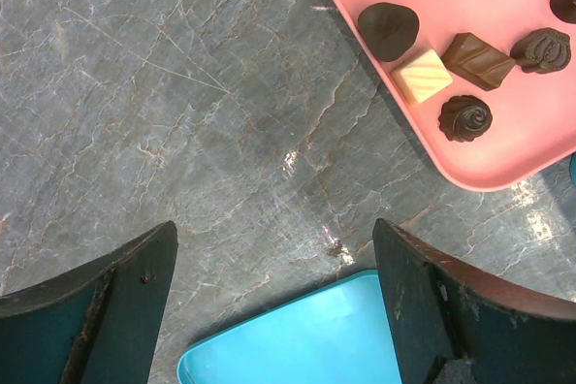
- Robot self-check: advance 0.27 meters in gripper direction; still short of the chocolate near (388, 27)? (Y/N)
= N
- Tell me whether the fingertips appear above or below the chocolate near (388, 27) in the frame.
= below
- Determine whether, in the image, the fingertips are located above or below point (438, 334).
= above
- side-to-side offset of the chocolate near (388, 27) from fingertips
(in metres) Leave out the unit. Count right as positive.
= +0.063
